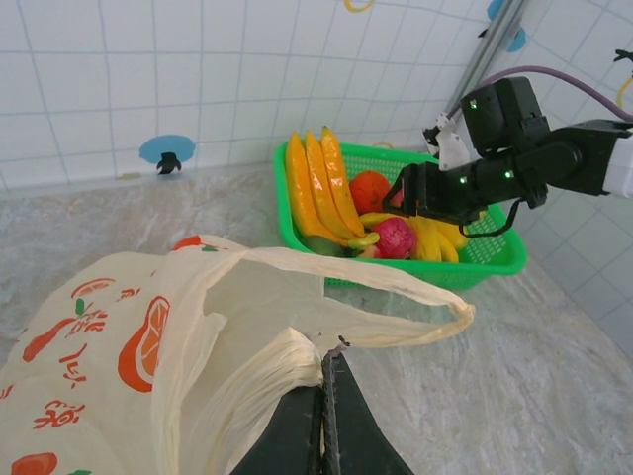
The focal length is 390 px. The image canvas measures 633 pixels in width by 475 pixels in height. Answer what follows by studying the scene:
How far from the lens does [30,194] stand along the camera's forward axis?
1.828ft

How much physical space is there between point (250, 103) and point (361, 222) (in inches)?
10.84

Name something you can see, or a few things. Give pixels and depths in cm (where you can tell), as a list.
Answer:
- green rectangular plastic basket (485, 274): 53.9 cm
- cream plastic bag (99, 288)

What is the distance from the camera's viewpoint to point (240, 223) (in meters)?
0.615

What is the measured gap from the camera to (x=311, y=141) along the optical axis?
1.997ft

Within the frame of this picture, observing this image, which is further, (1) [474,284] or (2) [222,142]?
(2) [222,142]

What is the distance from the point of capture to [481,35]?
78.1 centimetres

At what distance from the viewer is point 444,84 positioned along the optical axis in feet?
2.751

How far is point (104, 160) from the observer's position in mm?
610

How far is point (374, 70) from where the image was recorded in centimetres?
72.5

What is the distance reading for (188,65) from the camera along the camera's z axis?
564mm

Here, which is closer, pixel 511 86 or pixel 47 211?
pixel 511 86

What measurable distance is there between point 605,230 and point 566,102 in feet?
0.795

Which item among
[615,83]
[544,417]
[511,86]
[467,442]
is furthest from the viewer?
[615,83]

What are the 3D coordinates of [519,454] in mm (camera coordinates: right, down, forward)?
(248, 261, 465)

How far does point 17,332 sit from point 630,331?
36.58 inches

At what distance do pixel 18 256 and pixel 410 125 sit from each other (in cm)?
77.2

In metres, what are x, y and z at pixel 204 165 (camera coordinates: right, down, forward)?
(-0.203, -0.134, 0.707)
